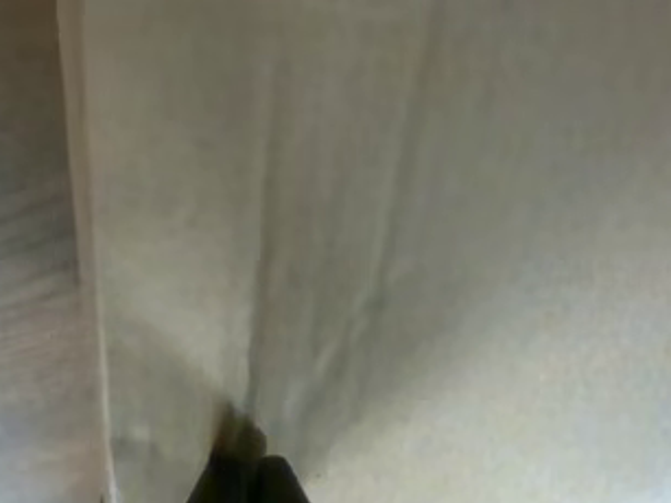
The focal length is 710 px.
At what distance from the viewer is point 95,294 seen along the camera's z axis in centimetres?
18.9

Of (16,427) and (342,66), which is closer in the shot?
(342,66)

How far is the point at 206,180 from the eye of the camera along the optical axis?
0.177 metres

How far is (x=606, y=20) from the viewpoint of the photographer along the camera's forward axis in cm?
19.1

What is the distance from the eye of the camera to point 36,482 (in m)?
0.219

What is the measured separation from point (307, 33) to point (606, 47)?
0.084 metres

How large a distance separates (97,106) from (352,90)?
6.2 centimetres

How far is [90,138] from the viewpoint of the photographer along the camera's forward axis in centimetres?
16.5

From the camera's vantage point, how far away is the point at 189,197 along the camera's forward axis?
17.8 centimetres

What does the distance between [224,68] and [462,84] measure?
0.206 feet

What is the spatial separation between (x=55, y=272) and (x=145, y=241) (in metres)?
0.025

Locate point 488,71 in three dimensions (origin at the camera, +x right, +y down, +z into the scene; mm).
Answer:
(39, -47, 187)

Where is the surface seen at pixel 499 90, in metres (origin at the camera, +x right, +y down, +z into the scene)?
(0.043, -0.043, 0.192)

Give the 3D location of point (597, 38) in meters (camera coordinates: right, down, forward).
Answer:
(0.068, -0.056, 0.193)

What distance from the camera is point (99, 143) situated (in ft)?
0.545

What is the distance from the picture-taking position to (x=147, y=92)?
0.533 feet

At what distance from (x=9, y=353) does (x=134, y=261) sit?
4.6 cm

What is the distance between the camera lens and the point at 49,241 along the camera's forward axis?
0.581 ft

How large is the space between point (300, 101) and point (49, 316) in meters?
0.090

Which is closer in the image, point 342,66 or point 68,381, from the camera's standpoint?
point 342,66
